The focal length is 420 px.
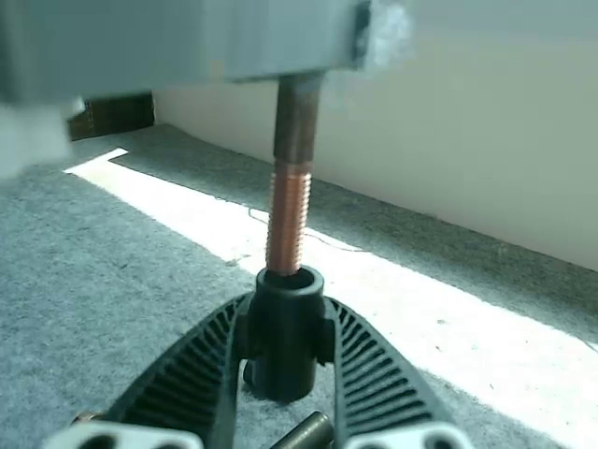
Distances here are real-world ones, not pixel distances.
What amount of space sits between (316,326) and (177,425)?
4.7 cm

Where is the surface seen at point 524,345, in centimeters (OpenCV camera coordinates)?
(16.3, 9.2, 32.2)

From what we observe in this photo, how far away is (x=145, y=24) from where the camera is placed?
5.5 centimetres

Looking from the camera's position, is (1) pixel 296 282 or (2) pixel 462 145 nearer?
(1) pixel 296 282

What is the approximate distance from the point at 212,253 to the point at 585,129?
0.36m

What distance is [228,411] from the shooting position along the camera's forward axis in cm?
8.4

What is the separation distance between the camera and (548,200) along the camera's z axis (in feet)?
1.40

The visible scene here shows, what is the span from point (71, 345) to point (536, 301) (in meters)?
0.37

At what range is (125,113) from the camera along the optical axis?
2.384 ft

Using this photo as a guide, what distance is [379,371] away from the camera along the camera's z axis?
0.09 metres

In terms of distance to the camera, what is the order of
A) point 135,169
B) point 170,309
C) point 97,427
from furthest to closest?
1. point 135,169
2. point 170,309
3. point 97,427

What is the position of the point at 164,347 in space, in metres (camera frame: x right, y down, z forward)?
(-0.102, 0.086, 0.296)

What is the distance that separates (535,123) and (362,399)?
40.6 centimetres

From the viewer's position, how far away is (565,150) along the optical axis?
1.314 feet

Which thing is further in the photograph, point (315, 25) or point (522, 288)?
point (522, 288)

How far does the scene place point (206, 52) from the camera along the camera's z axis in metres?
0.06

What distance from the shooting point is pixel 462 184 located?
0.47m

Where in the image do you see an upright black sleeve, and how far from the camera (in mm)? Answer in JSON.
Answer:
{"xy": [285, 327], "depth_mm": 111}
